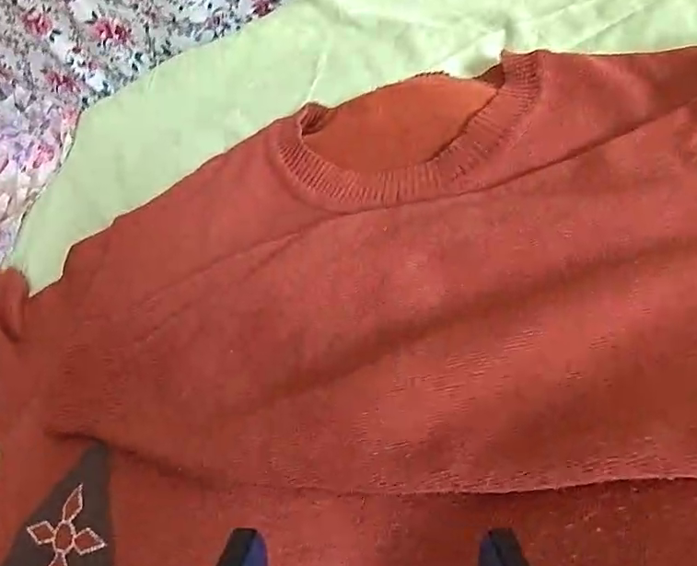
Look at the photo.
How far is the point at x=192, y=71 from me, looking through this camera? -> 0.511m.
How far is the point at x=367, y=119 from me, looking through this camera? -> 0.321m.
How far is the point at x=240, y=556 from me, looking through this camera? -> 0.099m.
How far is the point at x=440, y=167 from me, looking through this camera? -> 0.283m.
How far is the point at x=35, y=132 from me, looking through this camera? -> 0.630m.
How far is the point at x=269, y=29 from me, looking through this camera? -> 0.471m.
